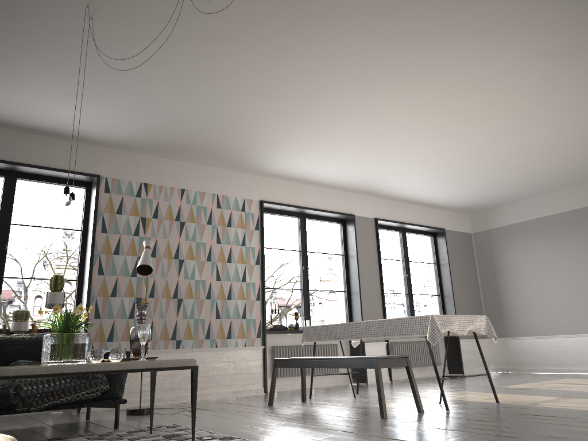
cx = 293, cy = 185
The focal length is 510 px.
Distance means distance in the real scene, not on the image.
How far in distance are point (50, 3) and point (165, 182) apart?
3189mm

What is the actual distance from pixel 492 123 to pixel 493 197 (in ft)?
11.4

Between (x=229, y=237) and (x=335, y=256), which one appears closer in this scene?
(x=229, y=237)

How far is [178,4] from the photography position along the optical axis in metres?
3.76

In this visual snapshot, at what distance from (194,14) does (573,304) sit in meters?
7.77

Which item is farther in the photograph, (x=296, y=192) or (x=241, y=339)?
(x=296, y=192)

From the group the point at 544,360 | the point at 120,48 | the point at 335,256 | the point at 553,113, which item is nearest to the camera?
the point at 120,48

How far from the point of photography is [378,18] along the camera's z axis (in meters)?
4.01

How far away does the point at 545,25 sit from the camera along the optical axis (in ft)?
13.7

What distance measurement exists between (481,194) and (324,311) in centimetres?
3887

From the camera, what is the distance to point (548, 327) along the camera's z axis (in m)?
8.71

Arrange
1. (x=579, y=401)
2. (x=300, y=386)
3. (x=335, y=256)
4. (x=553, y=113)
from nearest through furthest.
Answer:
(x=579, y=401) → (x=553, y=113) → (x=300, y=386) → (x=335, y=256)

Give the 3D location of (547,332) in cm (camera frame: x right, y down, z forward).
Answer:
(434, 252, 870)

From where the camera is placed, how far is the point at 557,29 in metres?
4.25

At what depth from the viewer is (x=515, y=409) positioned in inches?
164

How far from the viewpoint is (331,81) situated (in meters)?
4.94

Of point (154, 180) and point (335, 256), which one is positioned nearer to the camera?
point (154, 180)

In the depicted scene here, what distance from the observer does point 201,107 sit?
5.35m

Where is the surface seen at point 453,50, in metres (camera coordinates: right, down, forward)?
(1.41, -1.19, 4.49)

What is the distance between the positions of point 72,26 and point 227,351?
4.28 m

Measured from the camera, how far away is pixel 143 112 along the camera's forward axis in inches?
213

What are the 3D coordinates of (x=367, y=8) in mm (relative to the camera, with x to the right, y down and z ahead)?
(564, -1356, 3883)

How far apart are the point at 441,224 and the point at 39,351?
7.41 meters
